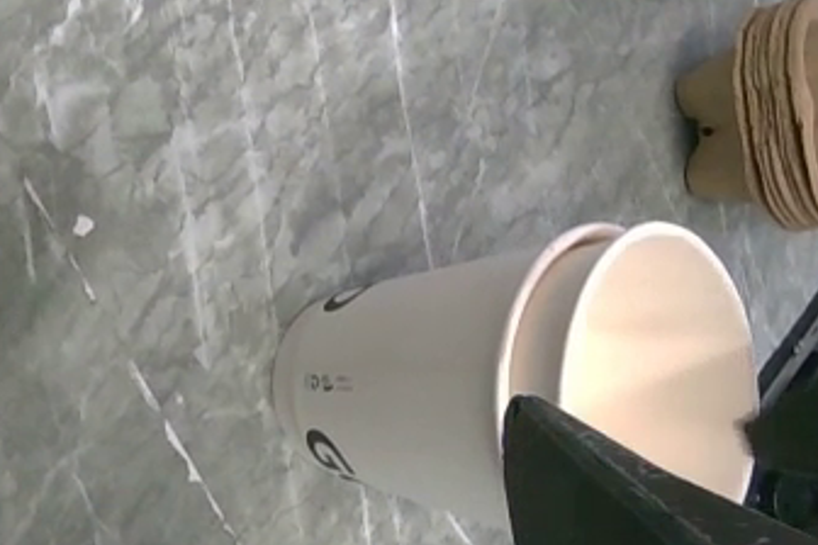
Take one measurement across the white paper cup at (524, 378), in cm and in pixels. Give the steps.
Real span ≈ 14.4 cm
Edges: (275, 407), (751, 352)
Span in the image = √((751 - 275)² + (407 - 352)²) = 479 px
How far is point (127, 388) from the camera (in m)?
0.289
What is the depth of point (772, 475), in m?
0.503
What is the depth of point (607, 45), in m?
0.441
